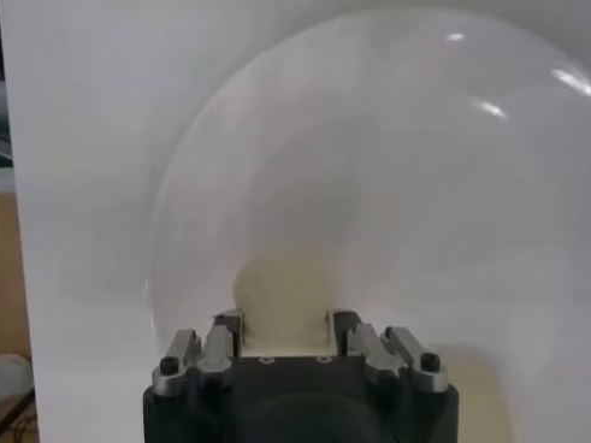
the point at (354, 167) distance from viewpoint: 25.2cm.
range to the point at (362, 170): 25.3cm.
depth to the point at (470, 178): 25.5cm.
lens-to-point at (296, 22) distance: 25.3cm.
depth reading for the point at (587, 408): 26.2cm.
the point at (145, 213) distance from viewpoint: 26.0cm.
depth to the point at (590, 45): 25.7cm.
